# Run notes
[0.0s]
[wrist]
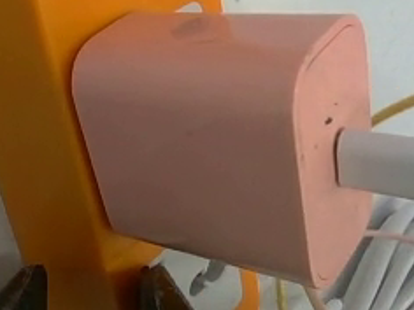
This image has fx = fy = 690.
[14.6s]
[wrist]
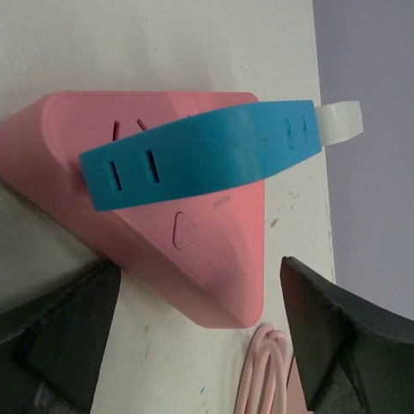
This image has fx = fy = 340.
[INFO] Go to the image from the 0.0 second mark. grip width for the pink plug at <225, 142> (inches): 1.7
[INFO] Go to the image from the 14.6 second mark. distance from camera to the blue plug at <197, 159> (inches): 2.5
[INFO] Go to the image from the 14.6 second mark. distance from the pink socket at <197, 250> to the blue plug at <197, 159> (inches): 2.8
